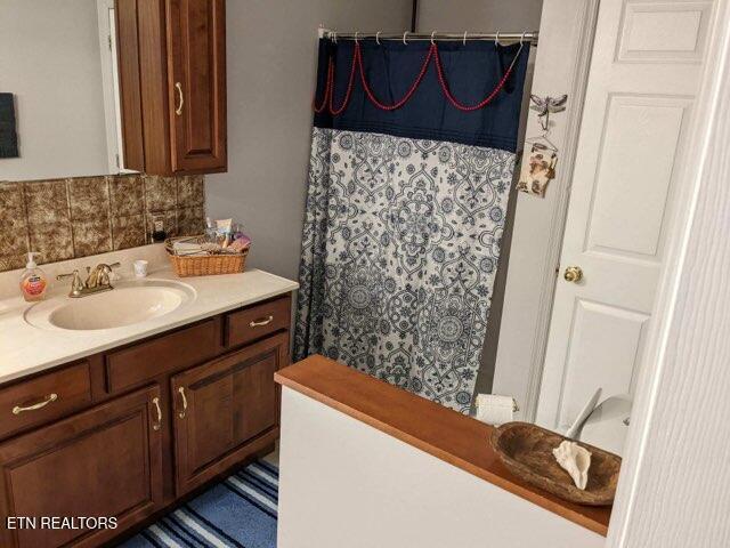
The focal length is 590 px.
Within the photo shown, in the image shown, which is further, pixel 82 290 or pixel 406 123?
pixel 406 123

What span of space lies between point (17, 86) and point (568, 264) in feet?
6.86

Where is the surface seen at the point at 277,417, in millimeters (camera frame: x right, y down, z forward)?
(-368, 604, 2500)

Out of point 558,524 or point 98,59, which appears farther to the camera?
point 98,59

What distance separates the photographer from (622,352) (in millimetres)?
2354

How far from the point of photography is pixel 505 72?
92.2 inches

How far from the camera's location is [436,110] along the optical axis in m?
2.57

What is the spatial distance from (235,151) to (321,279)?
0.84 m

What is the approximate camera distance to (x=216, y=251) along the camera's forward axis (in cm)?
239

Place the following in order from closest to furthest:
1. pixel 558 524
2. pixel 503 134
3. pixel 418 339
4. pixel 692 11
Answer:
pixel 558 524 < pixel 692 11 < pixel 503 134 < pixel 418 339

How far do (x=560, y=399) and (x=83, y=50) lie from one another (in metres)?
2.30

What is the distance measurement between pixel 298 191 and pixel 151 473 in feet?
4.95

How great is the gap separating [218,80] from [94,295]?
35.3 inches

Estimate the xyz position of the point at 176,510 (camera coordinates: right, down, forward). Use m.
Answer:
(-0.71, 0.89, 2.23)

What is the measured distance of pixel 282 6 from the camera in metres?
2.63

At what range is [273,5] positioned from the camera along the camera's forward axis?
2596 millimetres

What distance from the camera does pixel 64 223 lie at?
6.95 ft

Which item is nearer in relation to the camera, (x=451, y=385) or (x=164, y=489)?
(x=164, y=489)

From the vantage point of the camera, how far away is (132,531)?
2.08 metres

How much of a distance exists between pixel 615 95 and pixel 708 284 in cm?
196

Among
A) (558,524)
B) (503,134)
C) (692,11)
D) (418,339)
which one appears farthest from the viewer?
(418,339)

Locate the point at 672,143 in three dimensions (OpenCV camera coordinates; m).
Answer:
(1.09, -0.46, 2.11)

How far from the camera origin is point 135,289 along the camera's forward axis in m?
2.19
